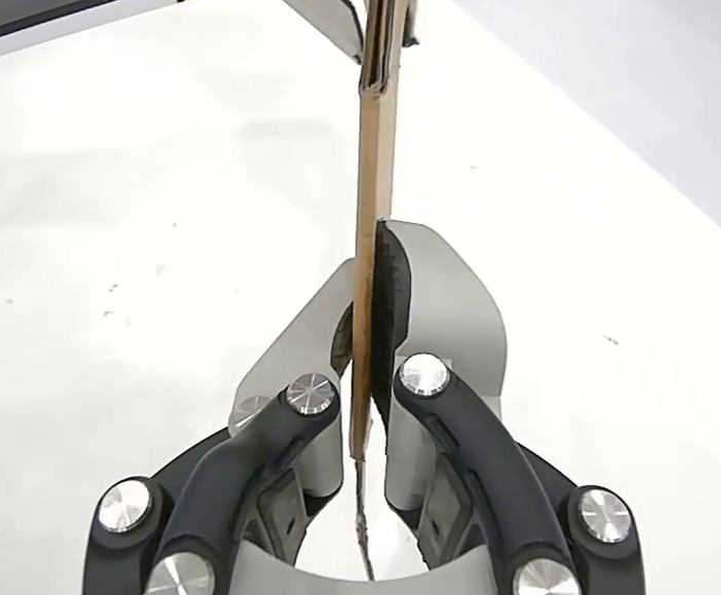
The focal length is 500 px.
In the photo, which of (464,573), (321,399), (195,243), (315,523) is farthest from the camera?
(195,243)

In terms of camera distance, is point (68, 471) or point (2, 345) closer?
point (68, 471)

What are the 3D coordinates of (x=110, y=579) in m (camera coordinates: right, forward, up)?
(-0.035, 0.071, -0.039)

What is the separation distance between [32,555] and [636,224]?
1.489 ft

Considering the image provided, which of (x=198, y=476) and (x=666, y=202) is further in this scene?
(x=666, y=202)

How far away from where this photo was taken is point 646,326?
339mm

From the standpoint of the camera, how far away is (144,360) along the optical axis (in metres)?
0.341

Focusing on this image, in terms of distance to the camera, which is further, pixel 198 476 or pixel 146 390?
pixel 146 390

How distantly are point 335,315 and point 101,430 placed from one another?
10.84 inches

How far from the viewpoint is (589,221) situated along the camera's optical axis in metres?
0.383

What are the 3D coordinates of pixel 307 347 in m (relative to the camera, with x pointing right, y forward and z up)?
(-0.013, 0.102, -0.011)

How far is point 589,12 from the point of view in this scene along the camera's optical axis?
1.662 meters

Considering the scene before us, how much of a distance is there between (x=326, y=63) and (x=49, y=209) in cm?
27.9

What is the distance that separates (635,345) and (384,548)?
0.207 metres

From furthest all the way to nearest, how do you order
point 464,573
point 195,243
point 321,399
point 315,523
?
point 195,243 → point 315,523 → point 321,399 → point 464,573

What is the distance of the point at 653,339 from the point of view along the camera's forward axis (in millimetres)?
334

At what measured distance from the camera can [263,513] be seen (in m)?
0.079

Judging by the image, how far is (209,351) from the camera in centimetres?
34.1

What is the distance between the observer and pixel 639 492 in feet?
0.948

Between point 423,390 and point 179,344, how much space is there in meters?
0.295

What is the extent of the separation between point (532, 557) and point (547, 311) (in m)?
0.302

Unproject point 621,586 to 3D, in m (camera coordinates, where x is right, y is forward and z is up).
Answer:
(0.034, 0.066, -0.039)

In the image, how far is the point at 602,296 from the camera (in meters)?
0.351
